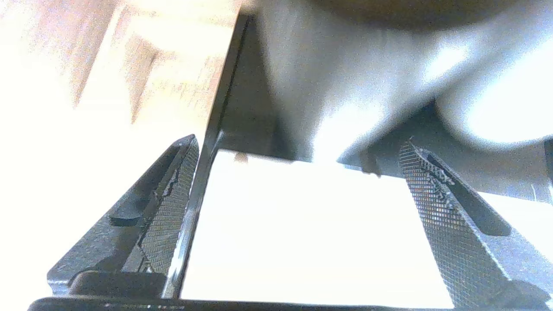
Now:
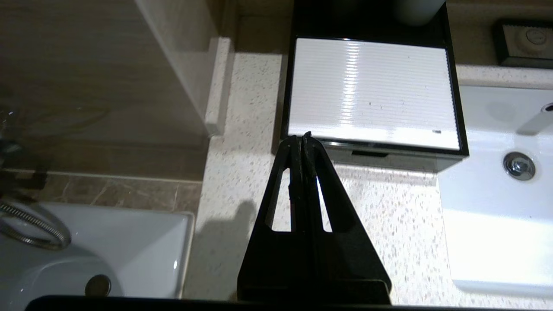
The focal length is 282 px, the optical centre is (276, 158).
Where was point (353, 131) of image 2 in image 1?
out of view
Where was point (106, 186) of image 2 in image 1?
out of view
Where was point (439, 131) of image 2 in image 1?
out of view
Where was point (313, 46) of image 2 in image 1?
[259, 176]
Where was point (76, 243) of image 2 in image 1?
out of view
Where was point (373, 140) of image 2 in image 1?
out of view
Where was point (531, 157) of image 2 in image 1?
out of view
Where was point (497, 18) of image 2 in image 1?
out of view
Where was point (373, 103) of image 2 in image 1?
out of view
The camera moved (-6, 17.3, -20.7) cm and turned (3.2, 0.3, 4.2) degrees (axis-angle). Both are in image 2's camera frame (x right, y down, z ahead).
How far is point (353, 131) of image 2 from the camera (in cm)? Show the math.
In image 1: out of view, so can't triangulate
Estimated depth: about 33.2 cm
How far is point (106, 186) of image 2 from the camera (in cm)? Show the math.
In image 1: out of view, so can't triangulate
Estimated depth: about 64.3 cm
